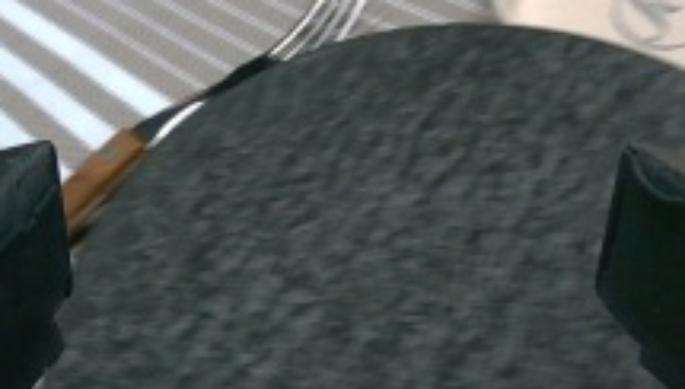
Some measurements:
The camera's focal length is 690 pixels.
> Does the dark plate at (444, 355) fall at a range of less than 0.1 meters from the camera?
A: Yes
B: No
B: No
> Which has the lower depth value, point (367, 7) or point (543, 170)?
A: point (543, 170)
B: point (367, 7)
A: point (543, 170)
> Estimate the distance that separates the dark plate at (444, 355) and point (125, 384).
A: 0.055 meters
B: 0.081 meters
B: 0.081 meters
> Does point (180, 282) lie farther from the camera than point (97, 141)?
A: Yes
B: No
B: No
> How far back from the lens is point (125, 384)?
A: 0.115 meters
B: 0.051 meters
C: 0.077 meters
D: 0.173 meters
D: 0.173 meters
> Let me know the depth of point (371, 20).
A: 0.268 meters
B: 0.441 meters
A: 0.268 meters
